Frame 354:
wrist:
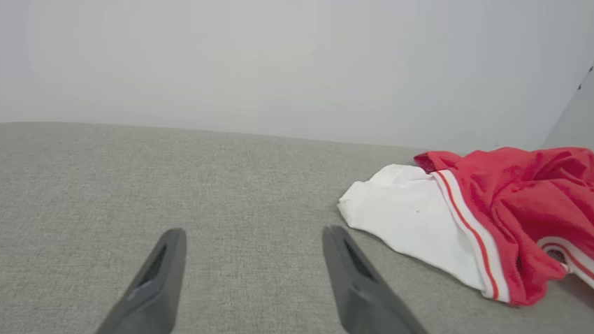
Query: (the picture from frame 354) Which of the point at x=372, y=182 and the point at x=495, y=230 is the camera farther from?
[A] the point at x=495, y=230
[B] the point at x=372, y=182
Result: B
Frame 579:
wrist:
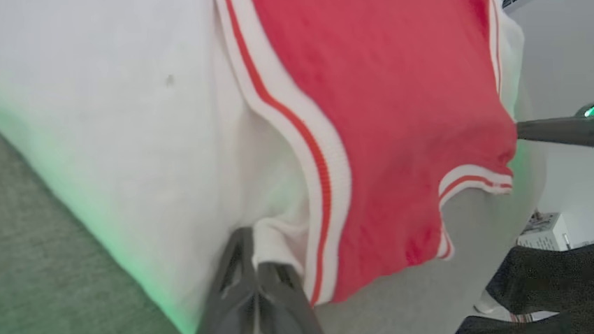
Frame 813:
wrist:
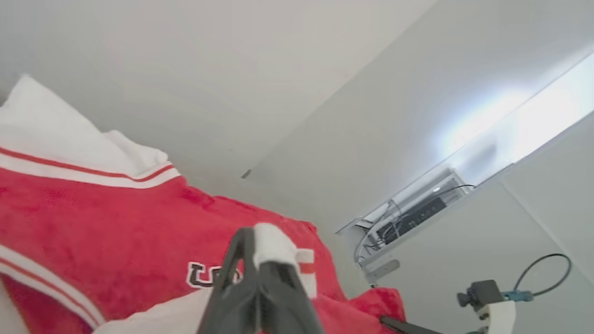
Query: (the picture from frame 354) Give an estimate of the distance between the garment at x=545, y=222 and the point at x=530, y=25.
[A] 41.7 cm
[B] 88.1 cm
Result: A
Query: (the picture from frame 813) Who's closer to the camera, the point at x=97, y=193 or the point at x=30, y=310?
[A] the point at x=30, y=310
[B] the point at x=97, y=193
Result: A
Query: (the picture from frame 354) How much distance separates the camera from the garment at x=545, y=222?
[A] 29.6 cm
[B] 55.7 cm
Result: A
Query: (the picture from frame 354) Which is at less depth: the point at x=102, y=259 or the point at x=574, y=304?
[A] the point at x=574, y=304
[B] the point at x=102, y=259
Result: B
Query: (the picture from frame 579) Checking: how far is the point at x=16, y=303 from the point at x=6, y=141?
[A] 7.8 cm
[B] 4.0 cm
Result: B
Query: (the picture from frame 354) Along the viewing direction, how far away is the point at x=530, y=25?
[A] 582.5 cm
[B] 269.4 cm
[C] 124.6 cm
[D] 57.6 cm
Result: D
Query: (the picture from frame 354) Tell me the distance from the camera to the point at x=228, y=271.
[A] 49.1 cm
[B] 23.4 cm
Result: B
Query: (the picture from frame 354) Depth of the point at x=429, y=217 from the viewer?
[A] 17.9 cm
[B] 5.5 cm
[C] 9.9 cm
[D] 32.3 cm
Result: D
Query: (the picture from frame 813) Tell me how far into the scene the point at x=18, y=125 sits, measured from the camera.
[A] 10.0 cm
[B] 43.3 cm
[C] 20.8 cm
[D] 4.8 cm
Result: C
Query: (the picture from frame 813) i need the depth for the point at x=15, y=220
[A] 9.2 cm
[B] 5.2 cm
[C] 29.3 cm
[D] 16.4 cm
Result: D
